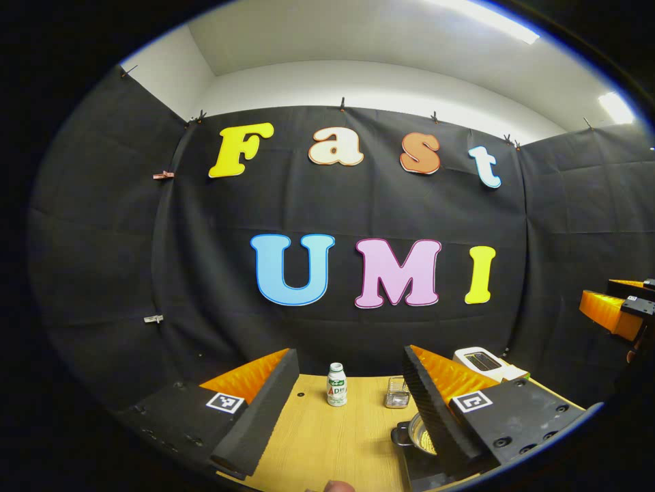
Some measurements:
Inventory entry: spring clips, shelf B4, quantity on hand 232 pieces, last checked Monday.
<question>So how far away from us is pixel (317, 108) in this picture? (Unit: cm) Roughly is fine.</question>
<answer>91 cm</answer>
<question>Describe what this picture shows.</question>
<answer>A wide-angle view past two gripper fingers shows a table with a few items on it, in front of a dark curtain with big letters spelling "Fast UMI".</answer>
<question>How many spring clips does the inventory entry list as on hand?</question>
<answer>The entry lists 232 pieces on hand.</answer>
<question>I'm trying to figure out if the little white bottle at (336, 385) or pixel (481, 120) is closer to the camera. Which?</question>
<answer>the little white bottle at (336, 385)</answer>
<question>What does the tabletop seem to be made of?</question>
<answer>Wood or a wood-look board</answer>
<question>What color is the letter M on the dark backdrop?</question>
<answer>The letter M is pink.</answer>
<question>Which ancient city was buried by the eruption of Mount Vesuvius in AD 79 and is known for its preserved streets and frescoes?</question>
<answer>Pompeii</answer>
